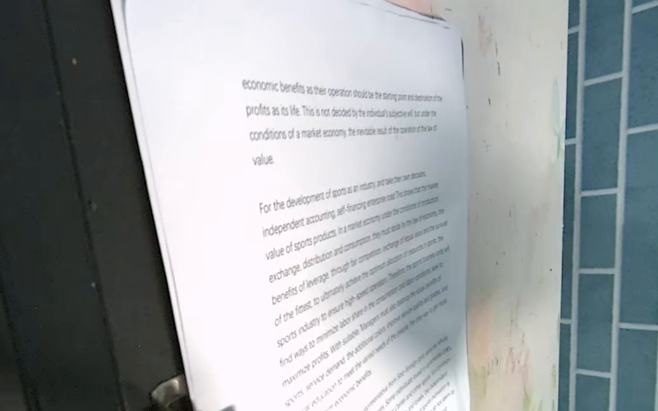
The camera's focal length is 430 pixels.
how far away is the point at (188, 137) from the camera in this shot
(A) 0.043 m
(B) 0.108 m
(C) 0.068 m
(B)
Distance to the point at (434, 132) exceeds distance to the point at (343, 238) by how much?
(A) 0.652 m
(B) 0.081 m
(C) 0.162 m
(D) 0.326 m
(B)
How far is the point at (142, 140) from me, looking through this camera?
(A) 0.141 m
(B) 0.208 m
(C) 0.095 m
(C)
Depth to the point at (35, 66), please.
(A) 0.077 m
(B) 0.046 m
(A)
